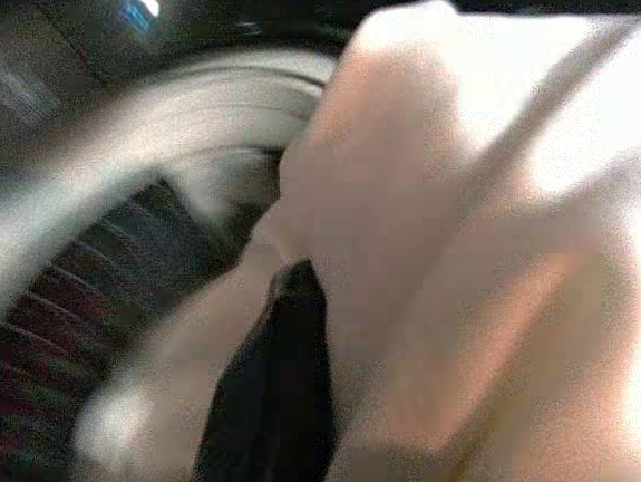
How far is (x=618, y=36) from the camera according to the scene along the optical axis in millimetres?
72

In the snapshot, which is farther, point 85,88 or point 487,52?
point 85,88

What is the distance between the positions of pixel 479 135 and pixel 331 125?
41 mm

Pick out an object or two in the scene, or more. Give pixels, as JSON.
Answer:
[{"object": "ribbed drum", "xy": [81, 314]}, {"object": "garment", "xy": [483, 248]}]

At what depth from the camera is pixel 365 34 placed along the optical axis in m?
0.10

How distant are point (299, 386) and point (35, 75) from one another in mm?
334

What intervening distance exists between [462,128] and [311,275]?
1.41 inches

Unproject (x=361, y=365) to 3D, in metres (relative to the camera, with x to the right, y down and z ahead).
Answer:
(0.006, 0.018, 0.063)

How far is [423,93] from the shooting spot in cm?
8.2

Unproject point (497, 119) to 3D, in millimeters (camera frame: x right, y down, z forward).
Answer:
(28, -19, 70)

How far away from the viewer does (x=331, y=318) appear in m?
0.07

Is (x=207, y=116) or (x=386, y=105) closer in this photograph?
(x=386, y=105)

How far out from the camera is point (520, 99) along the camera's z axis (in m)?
0.07

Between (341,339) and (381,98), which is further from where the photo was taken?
(381,98)

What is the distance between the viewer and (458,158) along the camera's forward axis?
0.07 m

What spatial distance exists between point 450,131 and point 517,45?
26 millimetres

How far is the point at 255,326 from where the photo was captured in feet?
0.25

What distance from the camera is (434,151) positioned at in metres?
0.07
